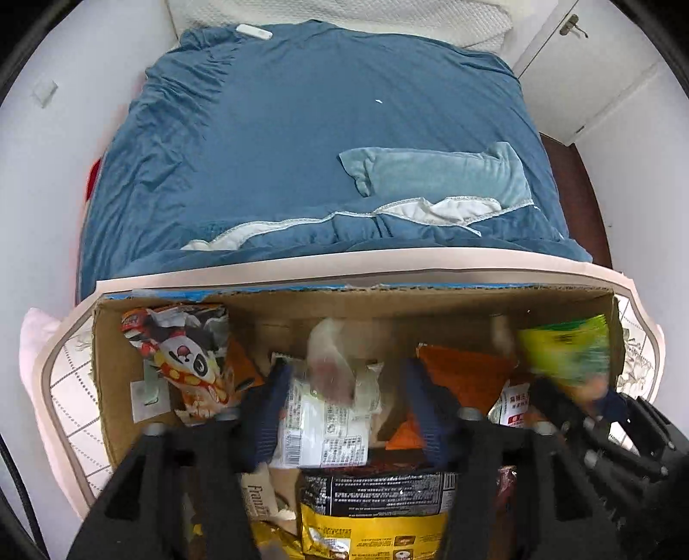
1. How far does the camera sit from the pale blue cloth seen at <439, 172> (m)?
0.514 metres
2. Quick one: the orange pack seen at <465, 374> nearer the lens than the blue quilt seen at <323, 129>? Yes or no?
yes
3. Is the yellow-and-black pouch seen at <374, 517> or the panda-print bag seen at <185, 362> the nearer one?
the panda-print bag
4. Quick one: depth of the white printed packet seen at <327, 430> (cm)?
17.4 centimetres
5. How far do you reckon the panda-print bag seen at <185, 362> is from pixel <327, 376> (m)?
0.096 metres
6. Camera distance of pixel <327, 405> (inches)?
7.0 inches
